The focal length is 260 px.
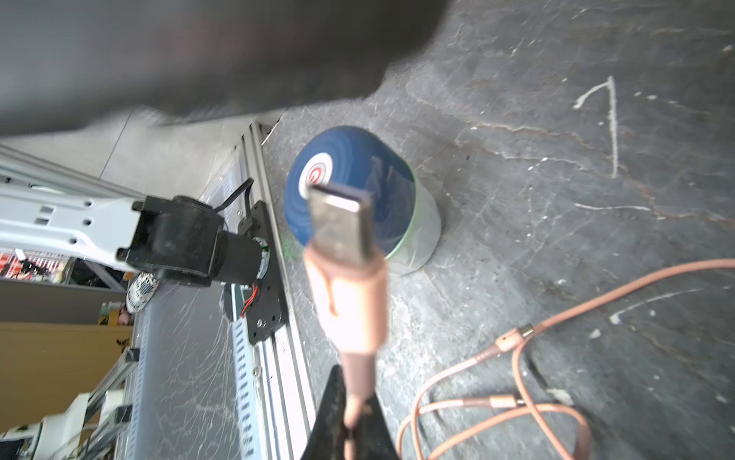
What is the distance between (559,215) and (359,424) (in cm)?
17.8

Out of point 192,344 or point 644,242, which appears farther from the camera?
point 192,344

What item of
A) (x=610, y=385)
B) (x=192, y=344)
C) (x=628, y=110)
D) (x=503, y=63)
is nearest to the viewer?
(x=610, y=385)

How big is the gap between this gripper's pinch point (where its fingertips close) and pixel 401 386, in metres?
0.13

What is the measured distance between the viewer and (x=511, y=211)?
188 mm

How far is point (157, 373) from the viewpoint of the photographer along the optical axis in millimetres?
490

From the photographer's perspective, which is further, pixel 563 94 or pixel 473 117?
pixel 473 117

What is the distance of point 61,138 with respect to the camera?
460 mm

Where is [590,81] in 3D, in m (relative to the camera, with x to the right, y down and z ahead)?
(0.165, -0.097, 0.179)

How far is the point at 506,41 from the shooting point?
227 mm

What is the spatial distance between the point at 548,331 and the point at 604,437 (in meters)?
0.05

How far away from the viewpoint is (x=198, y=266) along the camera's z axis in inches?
10.62

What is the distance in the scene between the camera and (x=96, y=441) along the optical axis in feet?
1.75

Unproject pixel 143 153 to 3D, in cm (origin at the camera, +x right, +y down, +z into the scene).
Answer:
(-42.5, -14.4, 52.0)

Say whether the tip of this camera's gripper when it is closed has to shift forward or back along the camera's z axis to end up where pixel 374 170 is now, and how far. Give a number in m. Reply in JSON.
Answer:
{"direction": "forward", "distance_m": 0.051}

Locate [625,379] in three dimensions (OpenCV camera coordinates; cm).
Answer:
(14.2, 7.2, 13.4)

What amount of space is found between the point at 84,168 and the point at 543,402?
760 mm

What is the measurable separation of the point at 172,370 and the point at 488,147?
0.58 m

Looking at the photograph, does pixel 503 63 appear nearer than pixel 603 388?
No

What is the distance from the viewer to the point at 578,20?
19.4 centimetres

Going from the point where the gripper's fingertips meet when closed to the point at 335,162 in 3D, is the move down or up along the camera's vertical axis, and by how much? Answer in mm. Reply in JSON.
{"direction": "up", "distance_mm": 88}

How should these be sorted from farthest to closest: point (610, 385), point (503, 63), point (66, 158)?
point (66, 158) → point (503, 63) → point (610, 385)

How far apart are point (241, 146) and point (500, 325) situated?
53.7cm

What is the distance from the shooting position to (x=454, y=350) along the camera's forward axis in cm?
18.8

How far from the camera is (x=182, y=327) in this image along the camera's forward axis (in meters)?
0.48

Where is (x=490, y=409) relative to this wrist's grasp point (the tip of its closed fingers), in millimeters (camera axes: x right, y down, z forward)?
(87, 57, 70)

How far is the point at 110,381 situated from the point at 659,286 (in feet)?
2.95
